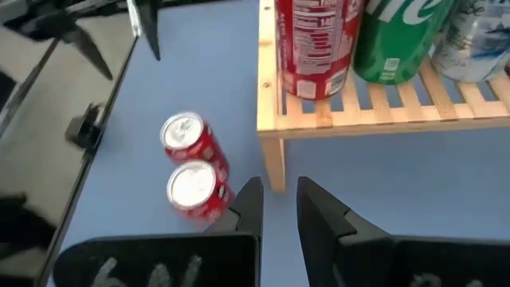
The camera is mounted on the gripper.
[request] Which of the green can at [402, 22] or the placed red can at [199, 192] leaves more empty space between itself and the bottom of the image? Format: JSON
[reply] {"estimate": "the green can"}
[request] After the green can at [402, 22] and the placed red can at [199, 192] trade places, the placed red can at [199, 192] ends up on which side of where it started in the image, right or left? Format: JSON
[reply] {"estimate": "right"}
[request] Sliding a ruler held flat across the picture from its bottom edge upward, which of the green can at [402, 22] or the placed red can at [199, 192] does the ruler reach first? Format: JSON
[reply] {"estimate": "the placed red can"}
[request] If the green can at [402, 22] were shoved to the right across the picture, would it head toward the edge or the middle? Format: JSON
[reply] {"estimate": "the edge"}
